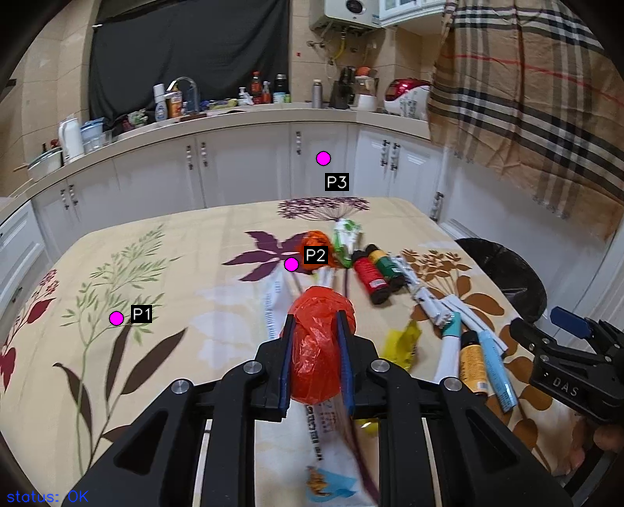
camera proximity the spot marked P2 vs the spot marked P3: the spot marked P2
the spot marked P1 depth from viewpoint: 197 millimetres
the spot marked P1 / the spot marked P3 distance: 1130 millimetres
